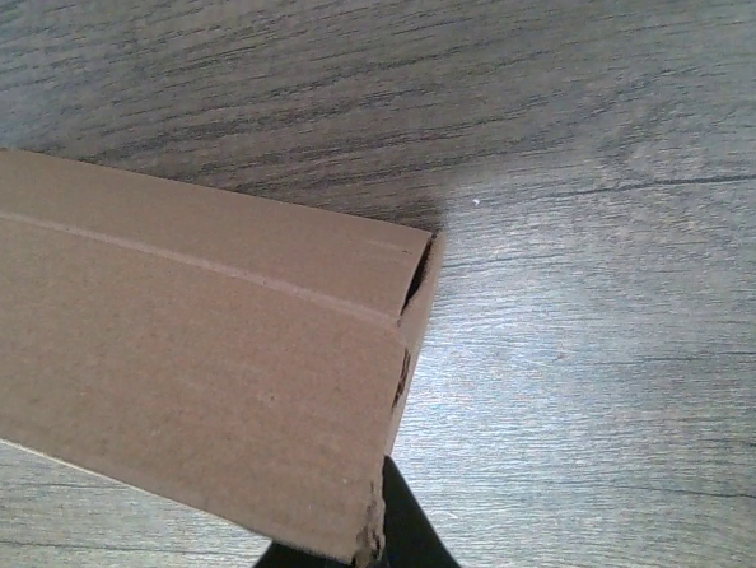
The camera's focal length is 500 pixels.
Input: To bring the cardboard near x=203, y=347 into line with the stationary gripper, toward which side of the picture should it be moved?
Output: Right
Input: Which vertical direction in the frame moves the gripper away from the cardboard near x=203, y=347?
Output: Down
